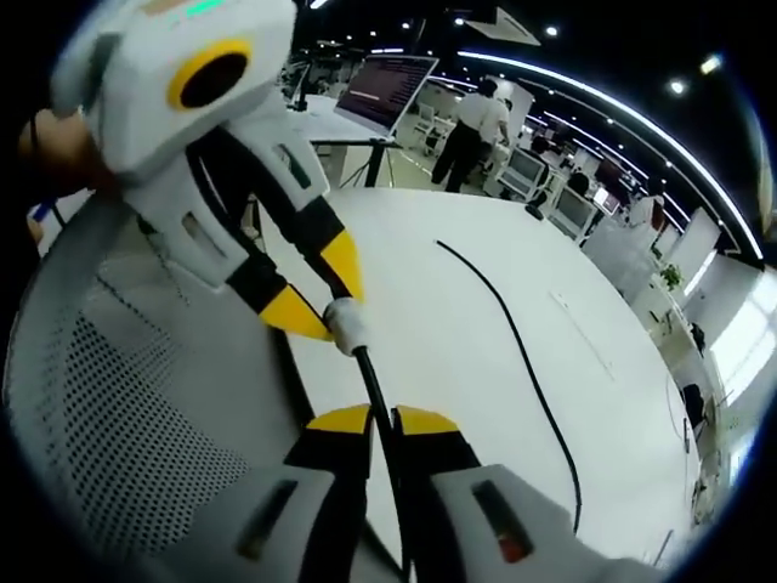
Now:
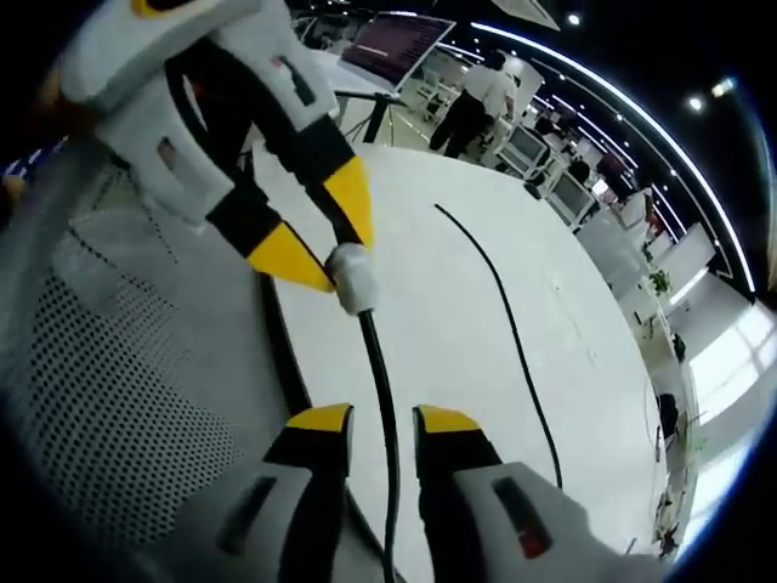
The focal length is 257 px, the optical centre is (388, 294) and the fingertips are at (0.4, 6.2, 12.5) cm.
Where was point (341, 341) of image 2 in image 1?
[345, 367]
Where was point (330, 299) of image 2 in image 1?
[328, 344]
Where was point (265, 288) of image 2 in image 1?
[275, 329]
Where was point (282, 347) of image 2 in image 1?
[291, 374]
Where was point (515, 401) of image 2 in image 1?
[525, 411]
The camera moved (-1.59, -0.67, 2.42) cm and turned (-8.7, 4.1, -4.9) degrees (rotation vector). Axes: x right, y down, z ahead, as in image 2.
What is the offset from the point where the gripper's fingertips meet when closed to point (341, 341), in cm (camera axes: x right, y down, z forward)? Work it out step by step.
Same point in image 1: (345, 367)
Lens distortion: too large to triangulate
Depth by eye ≈ 26.1 cm
Right of the camera ≈ -4.9 cm
Down from the camera ≈ 4.9 cm
From the fingertips = (right, down, depth) − fingertips = (-4.9, 4.9, 26.1) − (0.4, 6.2, 12.5) = (-5.3, -1.3, 13.6) cm
Would closing now pinch that exact spot? no
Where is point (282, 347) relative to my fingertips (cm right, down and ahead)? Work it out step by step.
Same point in image 1: (291, 374)
Lens distortion: too large to triangulate
Depth by eye ≈ 23.7 cm
Right of the camera ≈ -10.6 cm
Down from the camera ≈ 5.3 cm
From the fingertips = (right, down, depth) − fingertips = (-10.6, 5.3, 23.7) − (0.4, 6.2, 12.5) = (-11.0, -0.9, 11.2) cm
Would closing now pinch that exact spot? no
